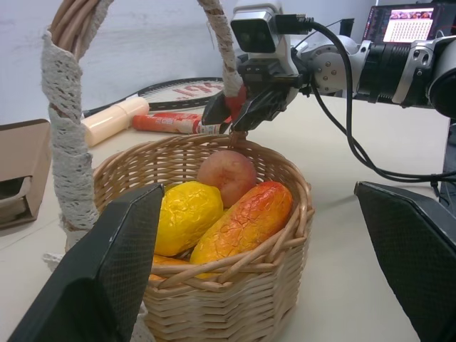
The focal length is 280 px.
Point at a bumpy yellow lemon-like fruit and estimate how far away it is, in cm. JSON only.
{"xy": [192, 206], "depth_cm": 22.0}
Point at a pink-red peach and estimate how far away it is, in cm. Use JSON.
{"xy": [226, 170], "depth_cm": 25.0}
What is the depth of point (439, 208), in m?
0.070
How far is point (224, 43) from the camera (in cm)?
21.6
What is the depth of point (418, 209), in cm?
7.0
